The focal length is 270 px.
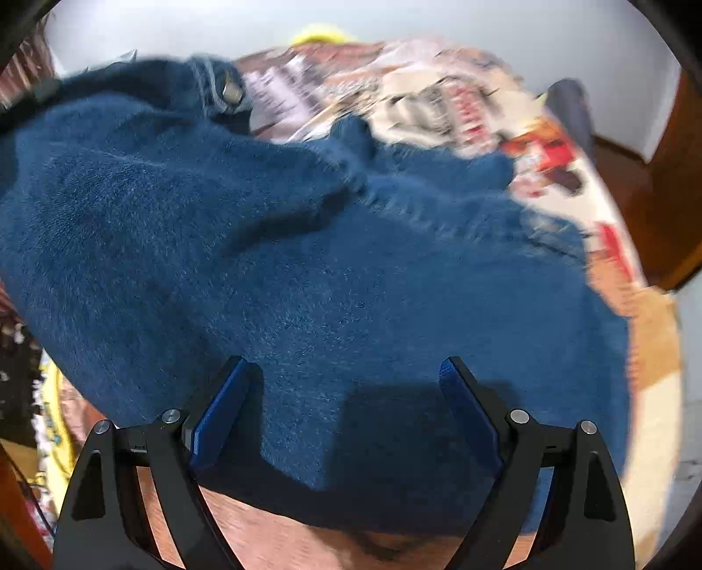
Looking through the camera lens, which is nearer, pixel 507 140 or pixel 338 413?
pixel 338 413

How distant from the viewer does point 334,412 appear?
0.110m

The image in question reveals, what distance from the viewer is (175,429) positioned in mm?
61

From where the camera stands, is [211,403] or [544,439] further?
[211,403]

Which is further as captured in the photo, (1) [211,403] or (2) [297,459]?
(2) [297,459]

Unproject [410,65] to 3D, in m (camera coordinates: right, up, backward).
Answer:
(0.116, 0.385, -0.336)

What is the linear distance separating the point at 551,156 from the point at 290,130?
41.7 cm

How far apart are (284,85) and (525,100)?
43.9 cm

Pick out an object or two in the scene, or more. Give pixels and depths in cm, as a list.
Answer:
- bedspread [461, 101]: 29.6 cm

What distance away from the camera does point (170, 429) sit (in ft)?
0.197

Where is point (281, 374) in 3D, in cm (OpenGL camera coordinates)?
(-2.7, -3.8, -11.5)

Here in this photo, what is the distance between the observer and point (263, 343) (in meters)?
0.119

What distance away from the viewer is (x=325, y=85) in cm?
40.4

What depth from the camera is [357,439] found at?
4.11 inches

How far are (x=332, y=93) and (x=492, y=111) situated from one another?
272mm

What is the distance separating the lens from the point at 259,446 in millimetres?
100

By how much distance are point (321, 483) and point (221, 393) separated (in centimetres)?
6.0

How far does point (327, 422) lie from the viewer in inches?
4.24
